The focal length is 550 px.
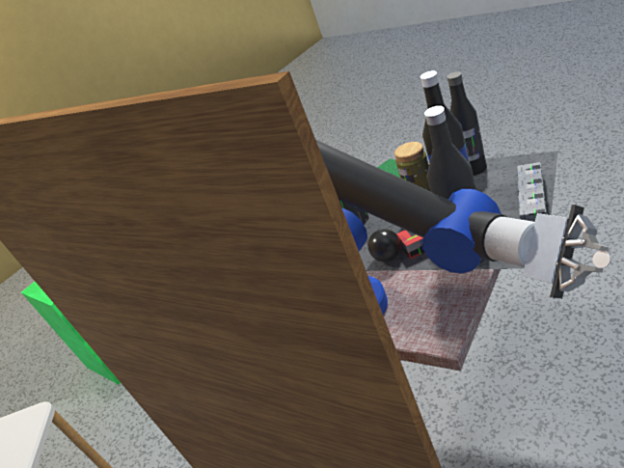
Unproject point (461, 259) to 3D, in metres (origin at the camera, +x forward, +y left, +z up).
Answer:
(0.826, -0.227, -0.038)

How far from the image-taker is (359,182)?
32.54 inches

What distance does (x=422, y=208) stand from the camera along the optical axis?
0.824m

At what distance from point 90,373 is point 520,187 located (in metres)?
2.058

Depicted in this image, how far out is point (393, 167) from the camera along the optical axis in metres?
1.338

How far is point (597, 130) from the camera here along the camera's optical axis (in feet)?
8.399

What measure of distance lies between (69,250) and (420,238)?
2.057 ft

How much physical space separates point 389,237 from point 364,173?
268mm

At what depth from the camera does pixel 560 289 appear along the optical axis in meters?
0.693

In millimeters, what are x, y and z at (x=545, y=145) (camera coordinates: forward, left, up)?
(2615, -1116, 424)

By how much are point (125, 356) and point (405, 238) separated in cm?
59.6

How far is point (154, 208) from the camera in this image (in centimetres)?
67.1

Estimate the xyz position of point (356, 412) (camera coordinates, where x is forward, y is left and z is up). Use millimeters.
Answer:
(760, -62, -250)

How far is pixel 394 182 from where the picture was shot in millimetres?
831

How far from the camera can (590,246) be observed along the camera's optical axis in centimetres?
67.0

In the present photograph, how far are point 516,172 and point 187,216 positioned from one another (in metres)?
0.819

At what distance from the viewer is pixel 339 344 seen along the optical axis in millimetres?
667

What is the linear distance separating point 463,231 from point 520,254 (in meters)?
0.092
